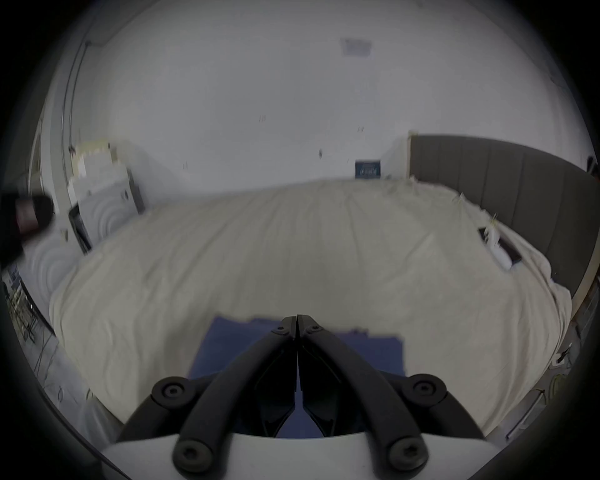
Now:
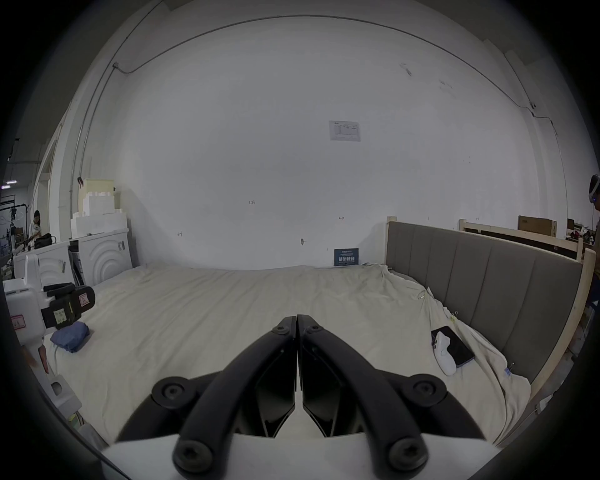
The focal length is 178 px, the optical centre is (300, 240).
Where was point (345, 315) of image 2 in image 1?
[384, 210]
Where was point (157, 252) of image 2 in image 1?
[162, 192]
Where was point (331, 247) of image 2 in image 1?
[352, 159]
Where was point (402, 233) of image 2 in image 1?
[426, 145]
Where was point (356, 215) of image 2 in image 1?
[376, 126]
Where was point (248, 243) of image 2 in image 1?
[261, 161]
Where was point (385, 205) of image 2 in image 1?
[405, 120]
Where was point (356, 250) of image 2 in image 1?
[378, 163]
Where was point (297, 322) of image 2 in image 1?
on the gripper
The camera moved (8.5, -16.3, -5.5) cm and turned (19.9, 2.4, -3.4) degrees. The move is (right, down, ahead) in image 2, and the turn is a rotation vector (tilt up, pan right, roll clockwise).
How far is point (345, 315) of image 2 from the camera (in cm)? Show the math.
Match in image 1: (384, 210)
Lens distortion: too large to triangulate
Depth: about 59.0 cm
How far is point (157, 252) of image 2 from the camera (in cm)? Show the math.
Match in image 1: (162, 192)
Lens distortion: too large to triangulate
Depth: about 125.6 cm
